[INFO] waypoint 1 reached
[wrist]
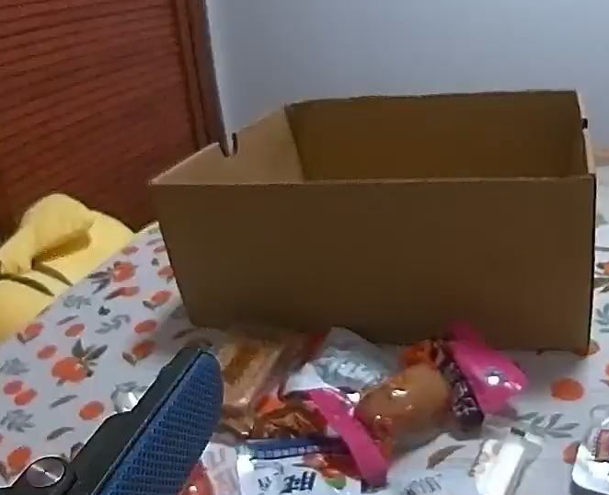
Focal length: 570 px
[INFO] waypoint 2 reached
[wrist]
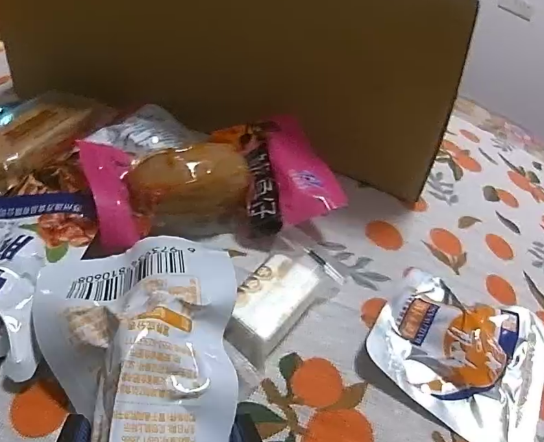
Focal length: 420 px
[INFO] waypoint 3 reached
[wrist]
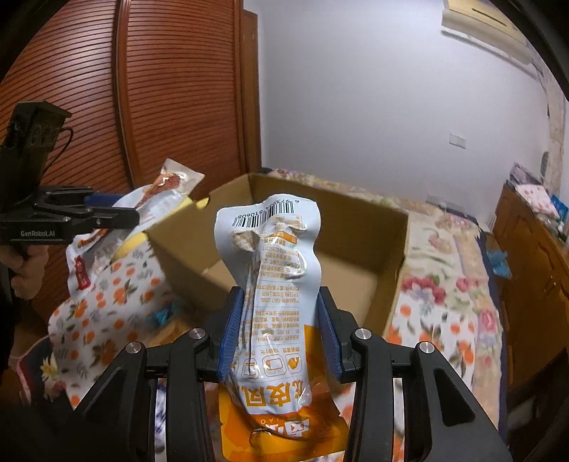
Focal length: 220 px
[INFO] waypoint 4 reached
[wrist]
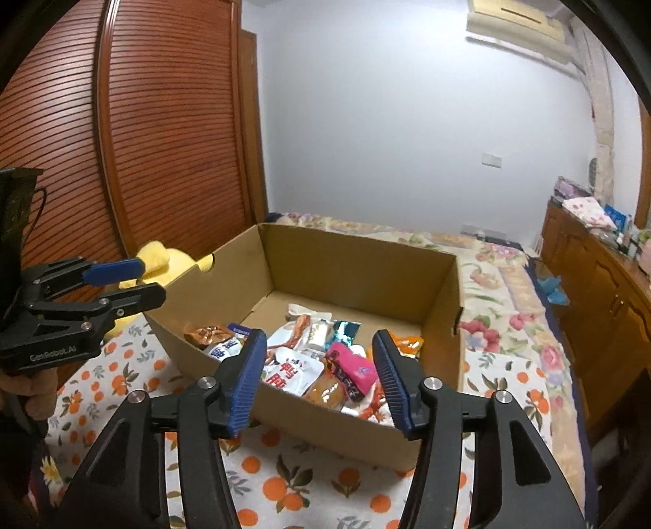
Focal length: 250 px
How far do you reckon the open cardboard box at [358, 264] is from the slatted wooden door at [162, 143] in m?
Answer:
0.85m
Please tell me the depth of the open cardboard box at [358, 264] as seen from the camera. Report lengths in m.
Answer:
0.35m
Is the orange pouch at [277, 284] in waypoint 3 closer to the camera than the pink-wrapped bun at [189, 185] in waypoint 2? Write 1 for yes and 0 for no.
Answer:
1
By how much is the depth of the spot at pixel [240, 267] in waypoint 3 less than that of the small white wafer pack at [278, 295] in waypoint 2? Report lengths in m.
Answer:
0.03m
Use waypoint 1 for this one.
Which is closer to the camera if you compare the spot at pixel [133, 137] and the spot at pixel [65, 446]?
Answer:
the spot at pixel [65, 446]
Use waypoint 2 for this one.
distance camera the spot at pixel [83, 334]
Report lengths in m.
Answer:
0.11m
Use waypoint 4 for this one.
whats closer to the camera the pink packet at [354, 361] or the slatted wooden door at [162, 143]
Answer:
the pink packet
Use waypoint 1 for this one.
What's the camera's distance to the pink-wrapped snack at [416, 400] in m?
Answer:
0.29m
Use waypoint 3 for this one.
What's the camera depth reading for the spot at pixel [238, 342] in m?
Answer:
0.09m
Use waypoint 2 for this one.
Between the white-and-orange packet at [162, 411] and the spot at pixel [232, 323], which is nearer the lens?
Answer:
the white-and-orange packet at [162, 411]
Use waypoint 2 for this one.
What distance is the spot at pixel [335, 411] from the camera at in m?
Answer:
0.13m
